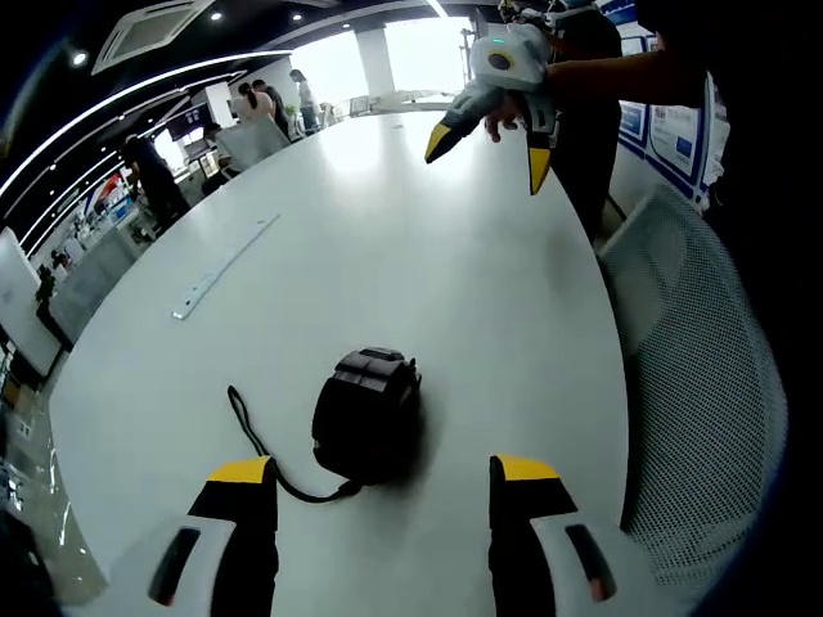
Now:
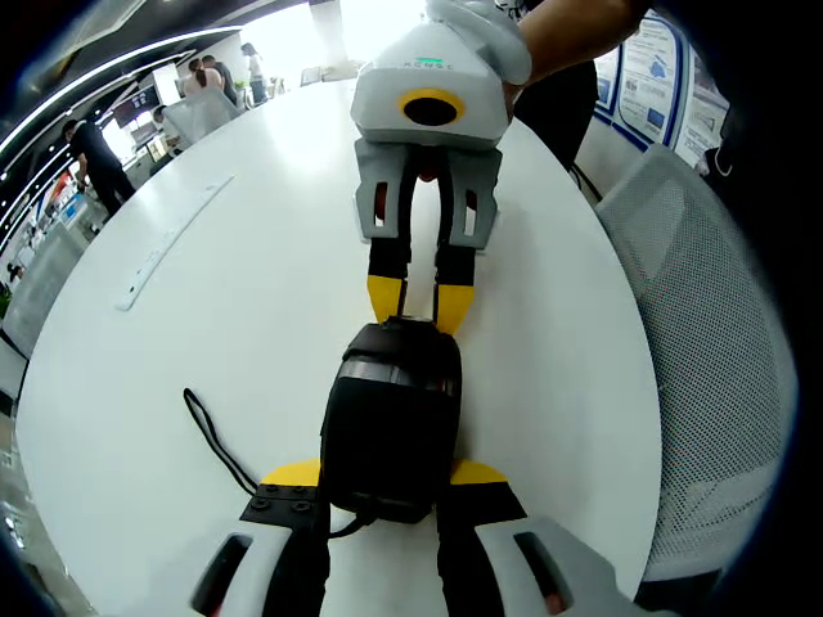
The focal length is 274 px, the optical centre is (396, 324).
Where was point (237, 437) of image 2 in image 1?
[269, 425]
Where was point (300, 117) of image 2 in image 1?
[341, 154]
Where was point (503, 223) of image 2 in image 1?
[504, 267]
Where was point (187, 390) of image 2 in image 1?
[231, 387]
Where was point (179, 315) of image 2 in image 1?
[229, 329]
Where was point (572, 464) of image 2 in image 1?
hidden
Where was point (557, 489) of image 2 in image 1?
hidden
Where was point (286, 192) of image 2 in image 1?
[324, 232]
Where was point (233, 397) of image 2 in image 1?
[268, 395]
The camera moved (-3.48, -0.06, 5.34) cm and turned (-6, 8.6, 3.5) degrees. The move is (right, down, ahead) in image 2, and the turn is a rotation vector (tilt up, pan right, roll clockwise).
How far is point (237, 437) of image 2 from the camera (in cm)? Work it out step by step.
Match in image 1: (269, 425)
Lens distortion: too large to triangulate
Depth by eye ≈ 15.3 cm
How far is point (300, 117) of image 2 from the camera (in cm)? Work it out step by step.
Match in image 1: (341, 154)
Lens distortion: too large to triangulate
Depth by eye ≈ 56.1 cm
